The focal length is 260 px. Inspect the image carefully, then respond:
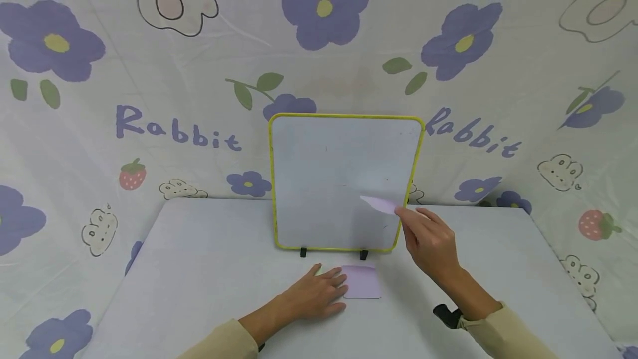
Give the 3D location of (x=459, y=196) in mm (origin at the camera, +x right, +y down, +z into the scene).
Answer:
(403, 56, 718)

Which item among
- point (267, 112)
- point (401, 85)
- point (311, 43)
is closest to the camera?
point (311, 43)

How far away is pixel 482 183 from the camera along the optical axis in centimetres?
67.2

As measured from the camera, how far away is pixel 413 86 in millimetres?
457

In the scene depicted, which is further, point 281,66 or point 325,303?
point 325,303

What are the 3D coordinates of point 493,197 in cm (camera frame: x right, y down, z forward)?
(55.9, 6.5, 80.9)

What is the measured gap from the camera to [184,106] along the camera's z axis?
501 millimetres

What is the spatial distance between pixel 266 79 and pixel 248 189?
362 mm

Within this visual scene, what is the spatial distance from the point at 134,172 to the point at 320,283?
509 millimetres

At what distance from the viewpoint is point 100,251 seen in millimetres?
509

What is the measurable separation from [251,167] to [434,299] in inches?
20.35

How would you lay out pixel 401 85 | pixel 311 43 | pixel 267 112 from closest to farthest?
pixel 311 43, pixel 401 85, pixel 267 112

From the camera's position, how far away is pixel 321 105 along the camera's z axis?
480 mm

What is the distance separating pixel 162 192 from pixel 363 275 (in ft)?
1.88

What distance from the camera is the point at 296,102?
48.0 centimetres

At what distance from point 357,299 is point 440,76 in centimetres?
51.1

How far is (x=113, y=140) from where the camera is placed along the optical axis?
1.730 ft

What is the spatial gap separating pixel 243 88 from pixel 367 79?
0.22 m

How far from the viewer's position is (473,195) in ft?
2.32

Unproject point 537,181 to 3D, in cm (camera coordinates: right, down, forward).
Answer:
(59.0, 0.8, 68.4)

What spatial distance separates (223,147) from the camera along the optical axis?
590 millimetres

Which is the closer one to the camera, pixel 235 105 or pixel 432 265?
pixel 432 265

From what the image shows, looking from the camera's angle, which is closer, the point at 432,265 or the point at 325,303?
the point at 432,265
